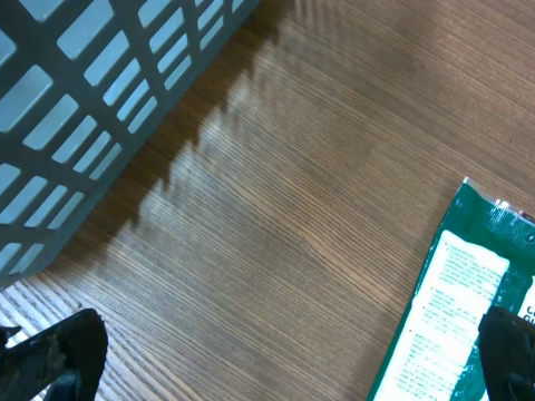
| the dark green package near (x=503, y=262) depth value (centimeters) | 26.6 |
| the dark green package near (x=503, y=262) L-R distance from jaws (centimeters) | 15.4 right |
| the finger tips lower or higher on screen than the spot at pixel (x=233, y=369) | higher |
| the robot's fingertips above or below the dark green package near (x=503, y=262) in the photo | below |
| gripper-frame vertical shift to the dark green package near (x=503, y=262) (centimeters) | 8.5 down |
